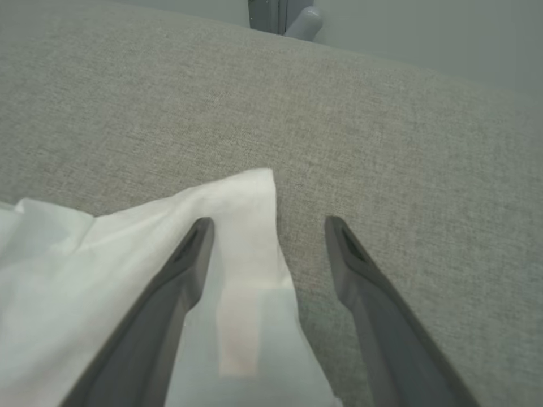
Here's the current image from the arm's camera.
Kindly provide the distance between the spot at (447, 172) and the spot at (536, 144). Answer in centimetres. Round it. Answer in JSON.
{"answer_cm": 6}
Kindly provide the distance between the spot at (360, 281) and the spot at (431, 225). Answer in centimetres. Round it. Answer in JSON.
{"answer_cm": 6}
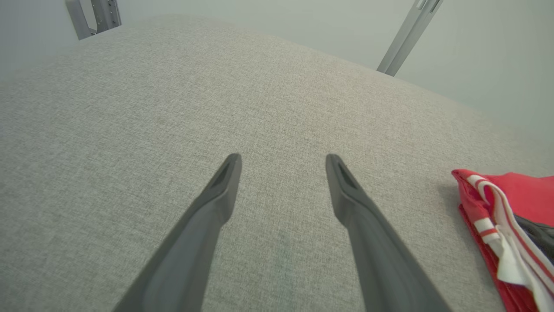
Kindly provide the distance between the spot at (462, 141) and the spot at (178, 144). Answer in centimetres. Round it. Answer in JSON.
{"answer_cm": 34}
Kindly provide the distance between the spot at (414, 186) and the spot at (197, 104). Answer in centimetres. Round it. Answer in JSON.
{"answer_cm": 22}
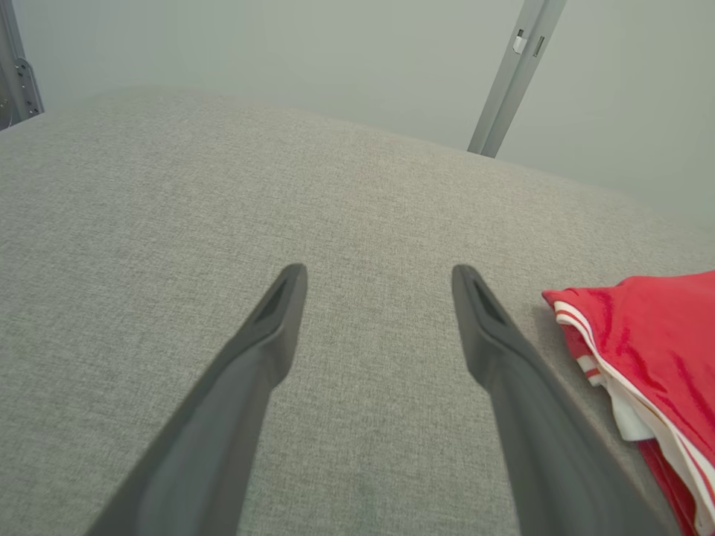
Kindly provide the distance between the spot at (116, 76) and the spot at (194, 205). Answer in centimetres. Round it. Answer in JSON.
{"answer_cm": 66}
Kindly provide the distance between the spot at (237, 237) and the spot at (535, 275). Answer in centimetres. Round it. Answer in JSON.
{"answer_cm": 21}
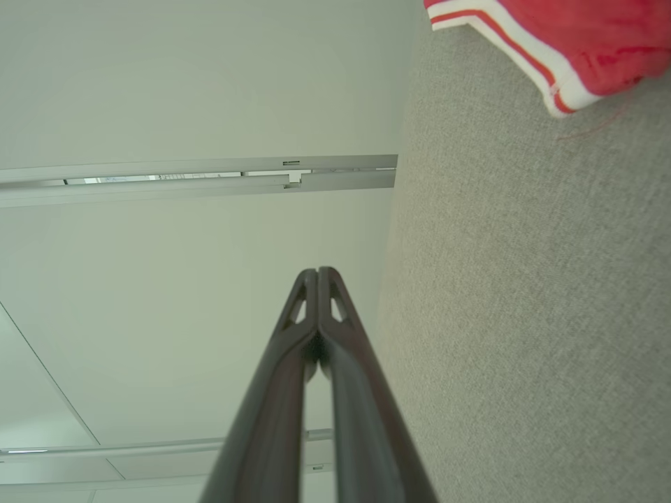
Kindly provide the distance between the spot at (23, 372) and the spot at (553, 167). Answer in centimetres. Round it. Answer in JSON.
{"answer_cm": 120}
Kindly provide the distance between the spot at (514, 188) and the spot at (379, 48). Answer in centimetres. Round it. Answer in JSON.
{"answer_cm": 49}
